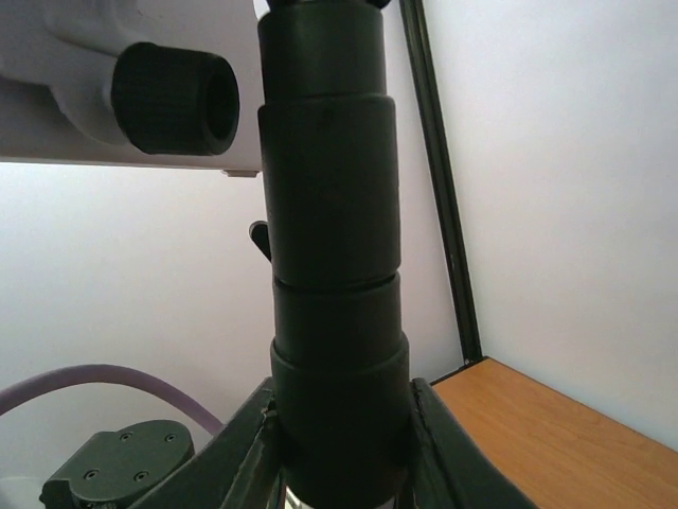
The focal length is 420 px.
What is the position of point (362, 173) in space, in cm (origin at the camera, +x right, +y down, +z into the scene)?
(0.4, -1.3, 6.7)

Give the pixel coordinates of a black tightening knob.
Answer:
[175,97]

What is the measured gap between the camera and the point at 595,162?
0.494 metres

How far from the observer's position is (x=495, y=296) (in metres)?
0.752

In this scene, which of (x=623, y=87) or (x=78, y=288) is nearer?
(x=623, y=87)

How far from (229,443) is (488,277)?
0.746 meters

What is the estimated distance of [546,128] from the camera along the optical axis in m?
0.545

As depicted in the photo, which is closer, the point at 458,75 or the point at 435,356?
the point at 458,75

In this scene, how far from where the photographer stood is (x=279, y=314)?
7.8 cm

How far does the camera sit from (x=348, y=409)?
7.4cm

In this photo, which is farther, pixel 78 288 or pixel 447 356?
pixel 447 356

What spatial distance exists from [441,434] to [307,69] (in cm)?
6.3

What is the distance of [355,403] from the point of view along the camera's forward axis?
0.073 metres

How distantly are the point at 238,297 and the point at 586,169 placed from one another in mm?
530

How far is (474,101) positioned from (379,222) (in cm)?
66.3

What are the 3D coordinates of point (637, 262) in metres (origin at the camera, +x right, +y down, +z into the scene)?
(0.354, 0.012, 0.486)

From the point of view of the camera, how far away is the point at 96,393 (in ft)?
2.042

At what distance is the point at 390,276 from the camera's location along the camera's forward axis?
0.075 metres
